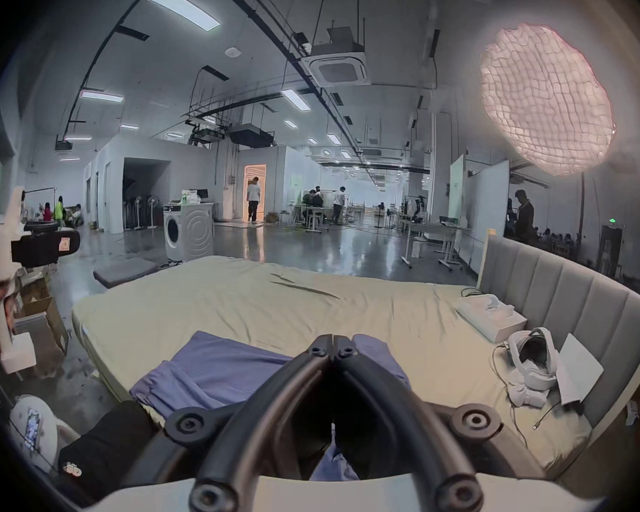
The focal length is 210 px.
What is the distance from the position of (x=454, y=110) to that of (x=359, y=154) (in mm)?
3789

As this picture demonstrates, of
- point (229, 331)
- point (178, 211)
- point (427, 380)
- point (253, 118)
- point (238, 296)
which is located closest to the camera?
point (427, 380)

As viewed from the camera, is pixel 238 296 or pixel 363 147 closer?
pixel 238 296

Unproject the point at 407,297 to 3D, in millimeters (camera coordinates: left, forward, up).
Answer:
(-439, 971, -212)

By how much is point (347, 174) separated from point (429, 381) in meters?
7.517

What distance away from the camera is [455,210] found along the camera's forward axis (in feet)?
11.565

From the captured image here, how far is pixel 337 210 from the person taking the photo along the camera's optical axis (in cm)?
687.2

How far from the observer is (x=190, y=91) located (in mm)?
4575

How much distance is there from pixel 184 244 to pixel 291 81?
5.187 metres

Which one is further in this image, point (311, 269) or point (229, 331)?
point (311, 269)

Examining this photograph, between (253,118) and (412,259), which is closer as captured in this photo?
(412,259)

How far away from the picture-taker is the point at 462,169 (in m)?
3.106

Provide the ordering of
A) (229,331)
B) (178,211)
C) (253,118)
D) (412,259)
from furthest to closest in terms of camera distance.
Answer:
1. (253,118)
2. (412,259)
3. (178,211)
4. (229,331)

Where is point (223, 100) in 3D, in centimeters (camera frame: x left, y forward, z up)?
(345.3, 541.0, 535.7)

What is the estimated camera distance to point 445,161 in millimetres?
4938

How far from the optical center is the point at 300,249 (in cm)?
403.4

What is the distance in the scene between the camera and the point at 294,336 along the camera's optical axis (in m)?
0.647

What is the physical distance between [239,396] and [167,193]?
7651mm

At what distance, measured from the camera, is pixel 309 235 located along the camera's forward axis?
18.383 feet

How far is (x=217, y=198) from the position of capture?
728.5 cm

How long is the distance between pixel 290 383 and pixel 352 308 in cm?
81.5

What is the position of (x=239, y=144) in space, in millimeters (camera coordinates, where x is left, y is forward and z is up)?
(3321, 7270, 4490)

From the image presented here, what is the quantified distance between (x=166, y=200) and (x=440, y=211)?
28.798 feet
